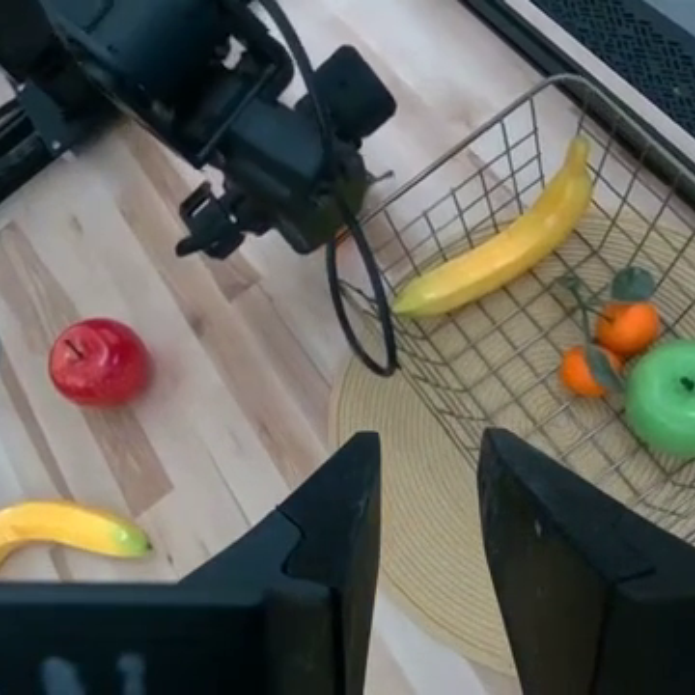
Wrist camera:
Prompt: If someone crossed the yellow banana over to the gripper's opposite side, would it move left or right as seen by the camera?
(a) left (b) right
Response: (a)

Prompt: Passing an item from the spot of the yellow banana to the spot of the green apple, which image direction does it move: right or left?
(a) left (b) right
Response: (b)

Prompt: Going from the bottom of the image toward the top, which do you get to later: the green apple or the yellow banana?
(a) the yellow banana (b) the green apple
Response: (a)

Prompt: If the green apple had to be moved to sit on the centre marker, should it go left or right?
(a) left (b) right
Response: (a)

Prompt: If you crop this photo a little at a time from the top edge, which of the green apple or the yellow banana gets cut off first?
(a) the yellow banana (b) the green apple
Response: (a)

